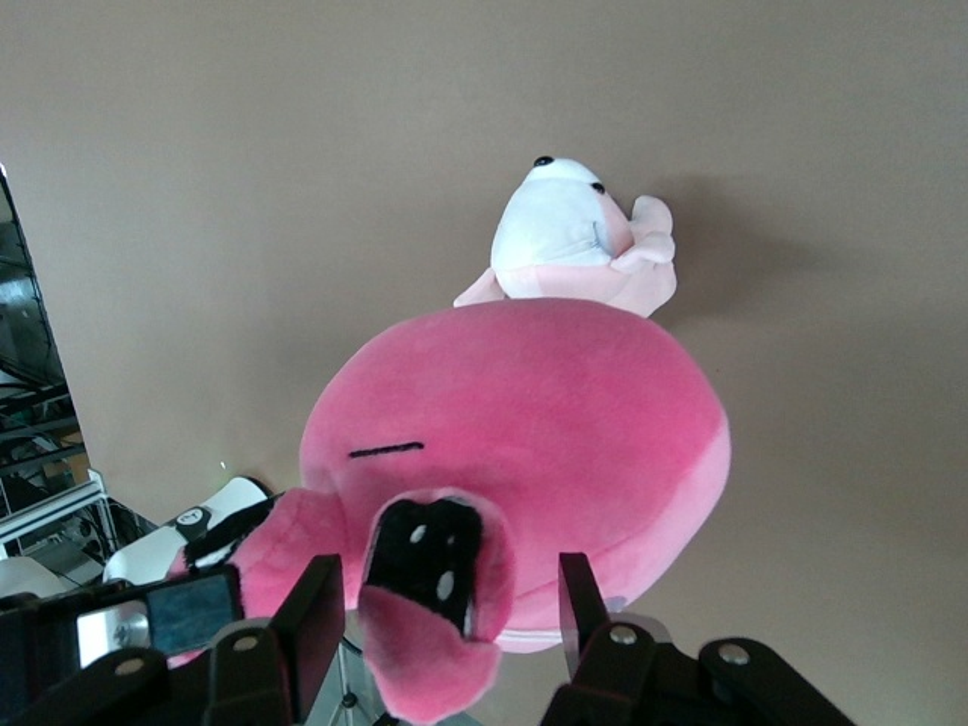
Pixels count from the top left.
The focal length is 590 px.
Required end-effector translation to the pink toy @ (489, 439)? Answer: Move 1.2 cm to the right, 3.1 cm up and 3.5 cm forward.
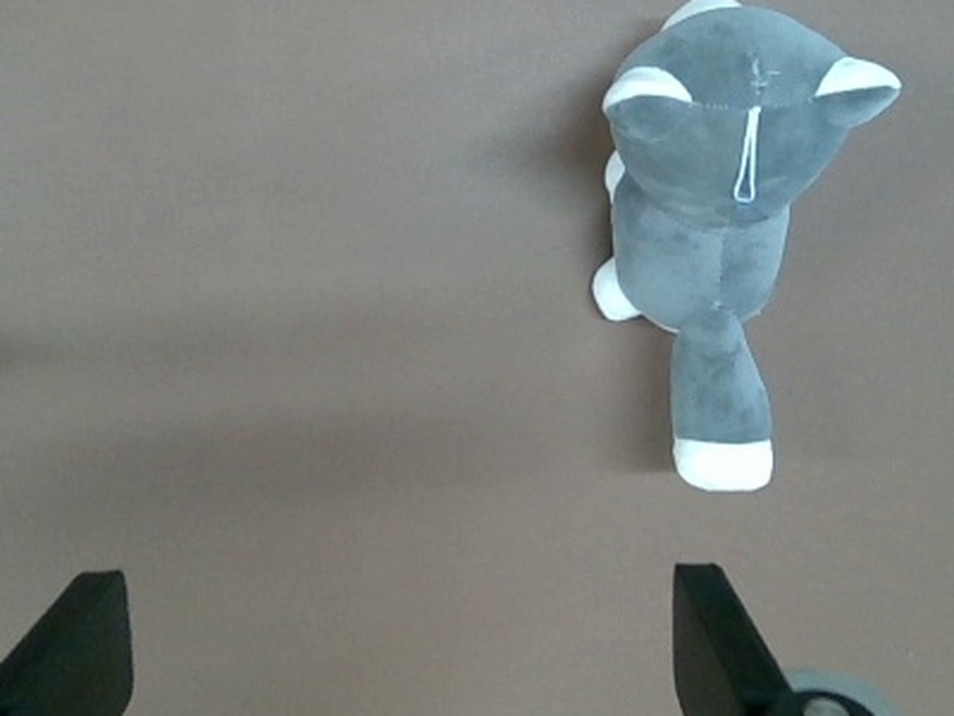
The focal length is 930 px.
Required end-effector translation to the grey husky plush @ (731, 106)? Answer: Move 13.8 cm to the right, 9.4 cm up and 27.8 cm forward.
